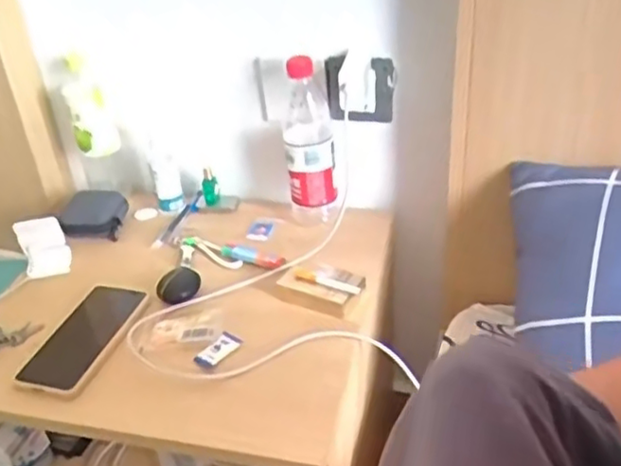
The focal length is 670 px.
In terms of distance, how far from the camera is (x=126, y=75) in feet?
4.061

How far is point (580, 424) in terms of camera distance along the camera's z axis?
255mm

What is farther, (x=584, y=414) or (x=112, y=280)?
(x=112, y=280)

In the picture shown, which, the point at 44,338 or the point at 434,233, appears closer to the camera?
the point at 44,338

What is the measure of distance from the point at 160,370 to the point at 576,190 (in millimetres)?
480

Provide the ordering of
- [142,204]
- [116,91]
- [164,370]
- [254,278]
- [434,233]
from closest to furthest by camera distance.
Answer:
[164,370] < [254,278] < [434,233] < [142,204] < [116,91]

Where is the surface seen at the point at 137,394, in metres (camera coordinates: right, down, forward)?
(-0.171, 0.160, 0.659)

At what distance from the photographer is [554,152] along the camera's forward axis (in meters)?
0.955

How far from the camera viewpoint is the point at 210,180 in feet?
3.034

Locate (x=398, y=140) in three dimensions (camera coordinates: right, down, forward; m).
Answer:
(0.113, -0.119, 0.859)

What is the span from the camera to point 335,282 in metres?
0.754

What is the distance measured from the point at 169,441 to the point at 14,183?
569 millimetres

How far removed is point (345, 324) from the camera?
739 mm

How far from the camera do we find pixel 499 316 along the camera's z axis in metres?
0.852

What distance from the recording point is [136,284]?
80.6cm

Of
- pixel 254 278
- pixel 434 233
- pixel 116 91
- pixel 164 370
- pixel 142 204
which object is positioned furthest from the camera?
pixel 116 91

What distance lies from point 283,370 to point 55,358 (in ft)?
2.214

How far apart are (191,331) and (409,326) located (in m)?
0.404

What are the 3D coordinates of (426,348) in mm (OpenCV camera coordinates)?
(176, 175, 1011)

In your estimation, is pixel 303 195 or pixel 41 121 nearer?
pixel 303 195

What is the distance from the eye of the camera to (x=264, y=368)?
2.190ft

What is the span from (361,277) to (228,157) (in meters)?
0.361

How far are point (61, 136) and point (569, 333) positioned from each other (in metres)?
0.767
